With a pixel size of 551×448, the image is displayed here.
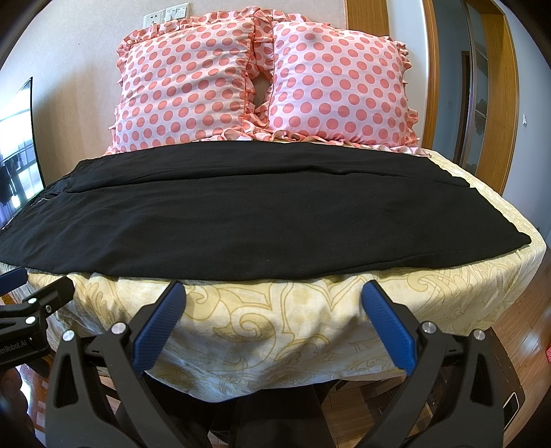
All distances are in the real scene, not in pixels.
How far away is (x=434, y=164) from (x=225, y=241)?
18.09 inches

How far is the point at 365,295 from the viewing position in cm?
10.6

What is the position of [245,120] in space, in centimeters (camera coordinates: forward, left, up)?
(48.2, 7.2, 26.0)

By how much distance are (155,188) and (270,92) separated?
43.3 centimetres

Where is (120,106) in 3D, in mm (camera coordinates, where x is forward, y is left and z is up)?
(440, 468, 358)

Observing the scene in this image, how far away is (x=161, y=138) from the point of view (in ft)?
1.54

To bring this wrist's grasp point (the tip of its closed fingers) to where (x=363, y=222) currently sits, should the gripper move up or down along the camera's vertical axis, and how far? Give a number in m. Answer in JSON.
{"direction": "up", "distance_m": 0.039}

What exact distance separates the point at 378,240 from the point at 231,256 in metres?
0.11

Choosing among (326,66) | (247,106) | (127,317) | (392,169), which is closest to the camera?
(127,317)

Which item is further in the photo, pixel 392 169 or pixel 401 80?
pixel 401 80

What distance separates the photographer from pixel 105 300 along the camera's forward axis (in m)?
0.10

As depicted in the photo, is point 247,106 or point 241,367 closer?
point 241,367

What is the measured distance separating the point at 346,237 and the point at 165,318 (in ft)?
0.43

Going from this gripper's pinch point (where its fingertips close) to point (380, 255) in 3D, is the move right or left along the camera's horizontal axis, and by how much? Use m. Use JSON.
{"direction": "right", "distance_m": 0.070}

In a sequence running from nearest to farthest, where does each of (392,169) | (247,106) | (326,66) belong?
(392,169) < (326,66) < (247,106)

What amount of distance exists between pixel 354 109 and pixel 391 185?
0.30 m

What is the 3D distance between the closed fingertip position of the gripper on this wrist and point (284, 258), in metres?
0.02

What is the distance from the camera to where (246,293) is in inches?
4.65

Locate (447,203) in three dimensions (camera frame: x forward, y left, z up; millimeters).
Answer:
(206, -224, 27)

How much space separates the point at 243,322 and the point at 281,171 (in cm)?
20.6

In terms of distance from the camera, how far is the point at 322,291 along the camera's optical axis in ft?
0.39

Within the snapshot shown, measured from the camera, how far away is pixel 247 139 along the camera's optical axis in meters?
0.44

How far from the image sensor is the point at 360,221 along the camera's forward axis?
0.555ft

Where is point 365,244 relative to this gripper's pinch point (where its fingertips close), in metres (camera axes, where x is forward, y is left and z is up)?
(0.014, -0.065, 0.023)

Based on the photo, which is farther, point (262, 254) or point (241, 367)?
point (262, 254)

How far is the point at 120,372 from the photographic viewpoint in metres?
0.04

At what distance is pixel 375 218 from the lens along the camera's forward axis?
17.3 cm
